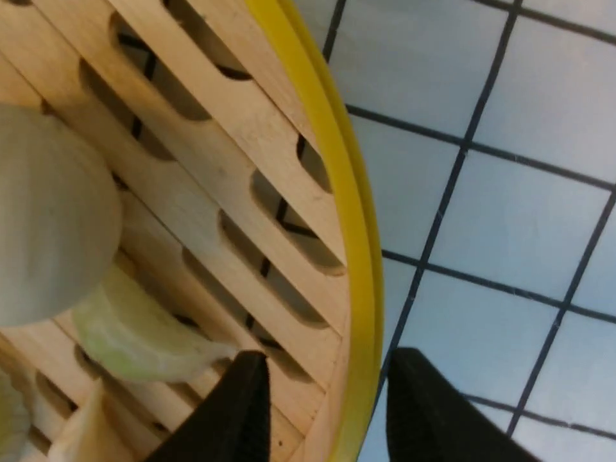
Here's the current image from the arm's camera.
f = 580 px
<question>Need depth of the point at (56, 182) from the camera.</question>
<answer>Approximately 0.119 meters</answer>
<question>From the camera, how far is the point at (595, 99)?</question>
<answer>Approximately 0.174 meters</answer>
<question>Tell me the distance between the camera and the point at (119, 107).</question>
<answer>Approximately 0.158 meters</answer>
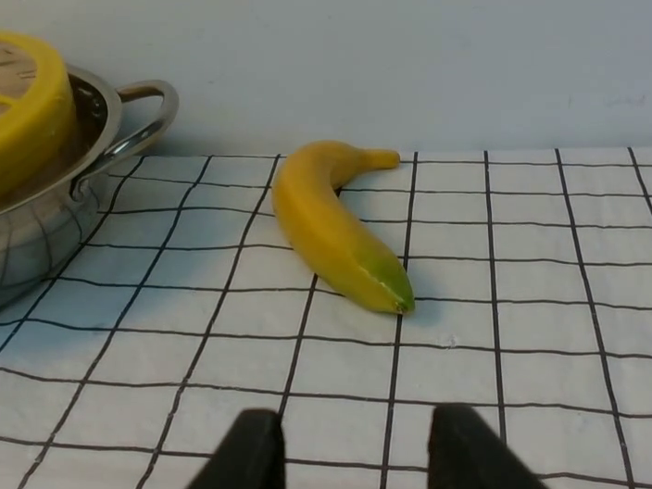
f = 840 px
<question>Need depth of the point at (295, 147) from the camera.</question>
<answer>Approximately 0.597 meters</answer>
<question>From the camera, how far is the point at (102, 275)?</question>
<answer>Approximately 0.470 meters</answer>
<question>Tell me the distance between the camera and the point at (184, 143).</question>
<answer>Approximately 0.600 meters</answer>
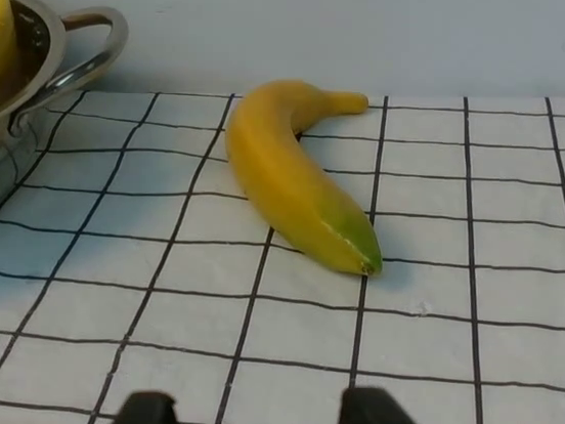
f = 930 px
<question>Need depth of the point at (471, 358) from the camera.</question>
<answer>Approximately 0.381 meters</answer>
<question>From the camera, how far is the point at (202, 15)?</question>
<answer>Approximately 0.569 meters</answer>
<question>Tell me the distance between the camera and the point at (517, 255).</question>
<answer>Approximately 0.441 meters</answer>
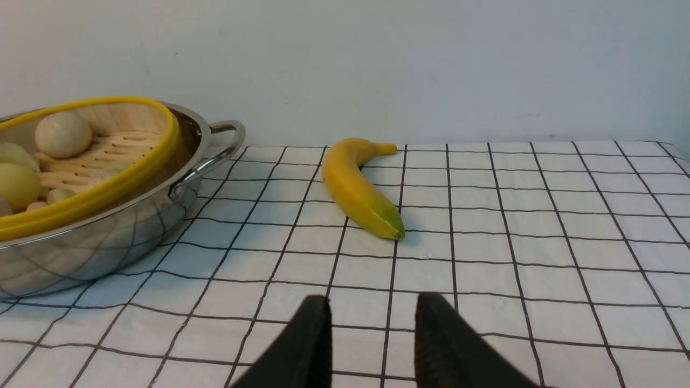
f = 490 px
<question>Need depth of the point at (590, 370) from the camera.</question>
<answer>Approximately 0.307 meters</answer>
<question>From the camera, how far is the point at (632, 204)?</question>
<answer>Approximately 0.459 meters</answer>
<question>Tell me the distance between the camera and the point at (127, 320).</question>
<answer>Approximately 0.359 meters</answer>
